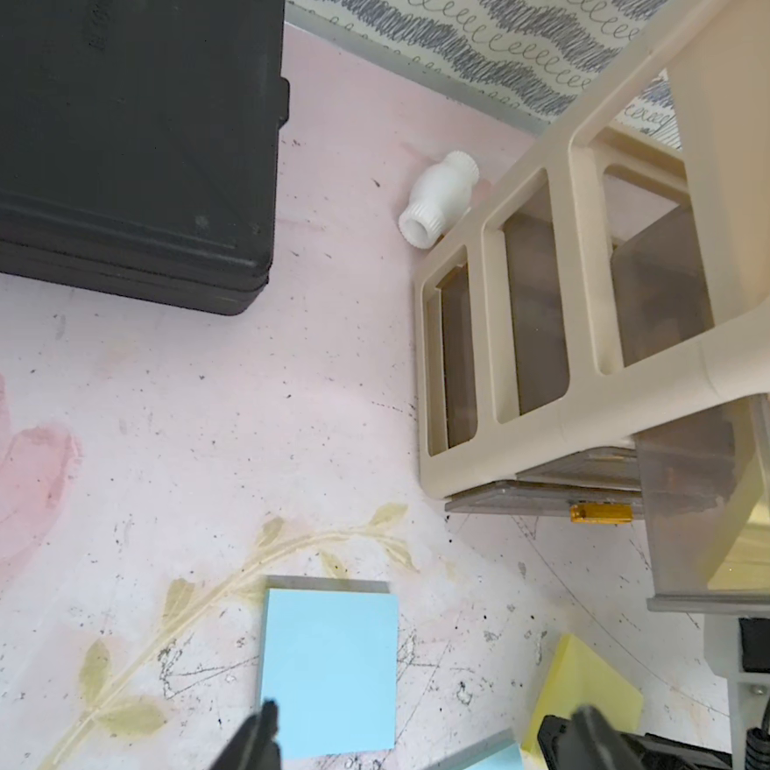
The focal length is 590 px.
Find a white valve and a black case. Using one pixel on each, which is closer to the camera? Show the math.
White valve: pixel (443, 190), depth: about 42.0 cm
Black case: pixel (63, 146), depth: about 26.8 cm
Comparison: 26.8 < 42.0
Closer: black case
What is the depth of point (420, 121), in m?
0.477
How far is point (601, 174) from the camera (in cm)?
28.7
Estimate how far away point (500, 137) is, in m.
0.521
